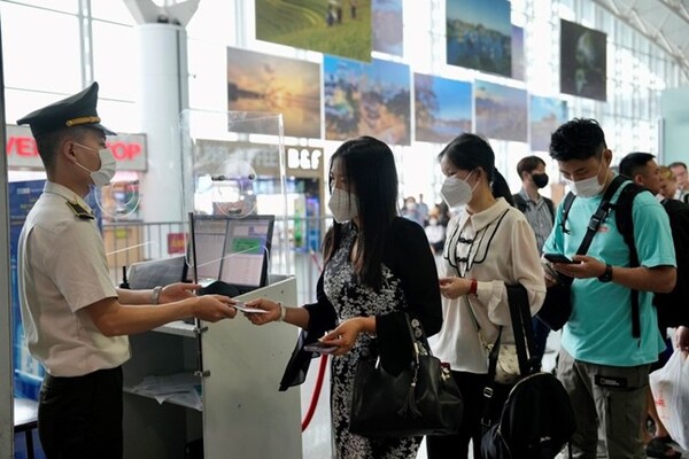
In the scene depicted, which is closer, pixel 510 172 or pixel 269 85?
pixel 269 85

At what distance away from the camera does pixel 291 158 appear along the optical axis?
908 cm

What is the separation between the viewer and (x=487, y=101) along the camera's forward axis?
13172 mm

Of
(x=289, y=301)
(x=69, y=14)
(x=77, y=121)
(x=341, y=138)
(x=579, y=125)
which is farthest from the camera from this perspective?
(x=341, y=138)

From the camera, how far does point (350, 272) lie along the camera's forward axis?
176cm

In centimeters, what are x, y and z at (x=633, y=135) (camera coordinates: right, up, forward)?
(973, 315, 2053)

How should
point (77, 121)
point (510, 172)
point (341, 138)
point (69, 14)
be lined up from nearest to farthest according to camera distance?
1. point (77, 121)
2. point (69, 14)
3. point (341, 138)
4. point (510, 172)

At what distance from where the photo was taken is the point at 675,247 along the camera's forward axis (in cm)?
236

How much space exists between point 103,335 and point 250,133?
5.44ft

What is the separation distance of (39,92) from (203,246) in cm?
673

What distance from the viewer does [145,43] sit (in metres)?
7.49

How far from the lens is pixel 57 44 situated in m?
8.10

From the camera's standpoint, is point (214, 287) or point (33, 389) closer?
point (214, 287)

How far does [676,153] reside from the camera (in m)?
13.9

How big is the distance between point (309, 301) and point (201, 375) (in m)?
5.08

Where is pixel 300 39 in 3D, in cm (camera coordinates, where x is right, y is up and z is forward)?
(-53, 228, 732)

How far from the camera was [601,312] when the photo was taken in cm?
203

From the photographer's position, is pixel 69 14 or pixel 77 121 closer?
pixel 77 121

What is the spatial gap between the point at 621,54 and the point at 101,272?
70.5 feet

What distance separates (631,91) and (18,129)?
1929 cm

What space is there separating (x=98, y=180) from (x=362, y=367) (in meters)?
0.94

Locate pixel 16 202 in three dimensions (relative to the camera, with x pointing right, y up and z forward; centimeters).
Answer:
(-156, 13, 290)

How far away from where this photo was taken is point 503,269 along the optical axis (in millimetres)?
1992
